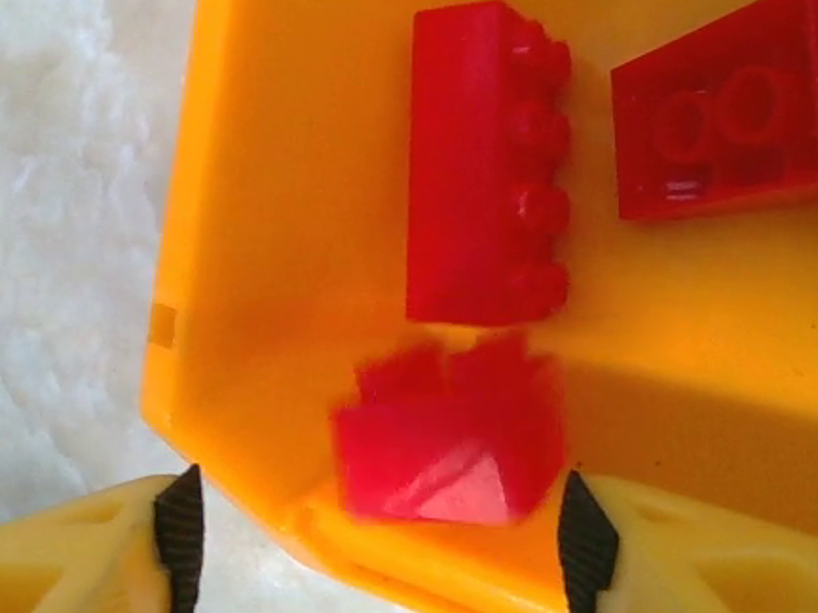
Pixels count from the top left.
| TCP approach offset of the small red lego at (775, 103) (millimeters) | 46 |
| the small red lego at (775, 103) lateral side relative to the gripper | right |
| the small red lego at (775, 103) vertical misalignment, end effector frame (millimeters) | up 39 |
